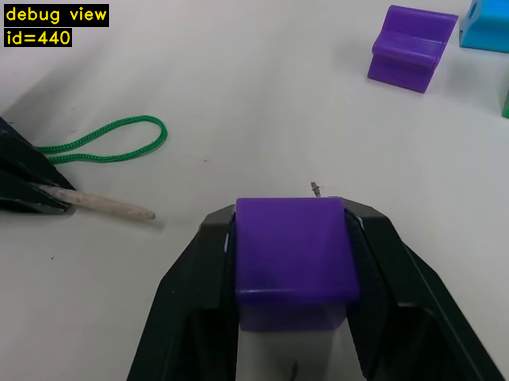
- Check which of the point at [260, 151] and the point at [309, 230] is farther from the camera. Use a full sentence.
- Of the point at [260, 151] and the point at [309, 230], the one sitting further away is the point at [260, 151].
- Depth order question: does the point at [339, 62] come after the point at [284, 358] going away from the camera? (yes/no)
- yes
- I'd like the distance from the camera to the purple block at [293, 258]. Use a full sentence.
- The photo places the purple block at [293, 258] at a depth of 2.9 inches.
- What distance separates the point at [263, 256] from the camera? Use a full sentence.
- Seen from the camera, the point at [263, 256] lies at a depth of 2.9 inches.
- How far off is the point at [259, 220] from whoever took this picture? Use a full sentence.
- The distance between the lens and the point at [259, 220] is 3.2 inches.
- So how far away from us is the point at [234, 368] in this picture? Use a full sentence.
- The point at [234, 368] is at a depth of 2.9 inches.
